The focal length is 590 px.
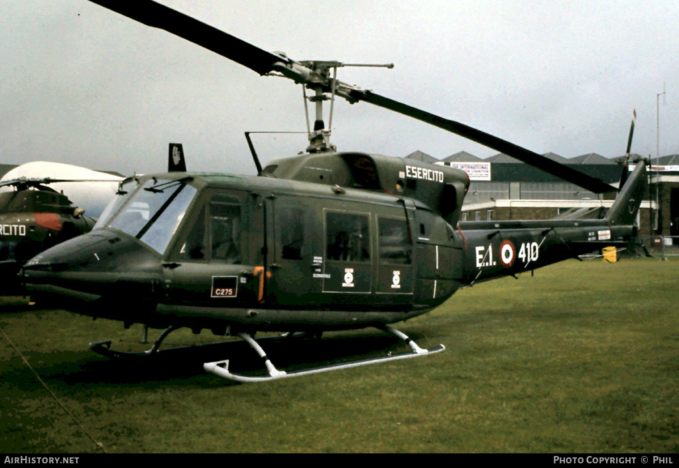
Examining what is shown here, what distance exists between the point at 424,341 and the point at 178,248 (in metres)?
4.60

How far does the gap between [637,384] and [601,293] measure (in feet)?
34.8

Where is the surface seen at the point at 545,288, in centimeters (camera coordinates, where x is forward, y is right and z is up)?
(1830, 639, -169)

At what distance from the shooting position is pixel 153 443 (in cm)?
460

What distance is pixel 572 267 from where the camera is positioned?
99.0ft

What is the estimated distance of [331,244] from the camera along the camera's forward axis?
762 cm

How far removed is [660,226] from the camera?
57906 mm

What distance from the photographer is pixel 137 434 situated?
15.8ft

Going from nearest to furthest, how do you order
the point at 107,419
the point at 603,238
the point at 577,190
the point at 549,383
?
the point at 107,419 → the point at 549,383 → the point at 603,238 → the point at 577,190

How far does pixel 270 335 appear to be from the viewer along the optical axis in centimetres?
1036

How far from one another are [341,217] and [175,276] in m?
2.40

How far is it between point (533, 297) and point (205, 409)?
39.5 feet

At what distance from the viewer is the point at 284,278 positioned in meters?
7.12

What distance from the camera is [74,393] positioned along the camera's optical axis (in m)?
6.09

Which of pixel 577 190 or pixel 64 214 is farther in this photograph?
pixel 577 190

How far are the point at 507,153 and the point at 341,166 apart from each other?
263 centimetres

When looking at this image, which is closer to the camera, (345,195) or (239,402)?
(239,402)

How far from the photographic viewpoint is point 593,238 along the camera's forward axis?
504 inches

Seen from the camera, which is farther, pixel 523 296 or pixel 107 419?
pixel 523 296

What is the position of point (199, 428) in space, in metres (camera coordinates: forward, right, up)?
(4.99, -1.18, -1.64)

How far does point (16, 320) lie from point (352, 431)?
10.4 meters

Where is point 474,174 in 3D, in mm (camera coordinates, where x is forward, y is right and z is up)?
(69688, 15943, 7051)

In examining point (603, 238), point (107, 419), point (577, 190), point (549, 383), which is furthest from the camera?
point (577, 190)
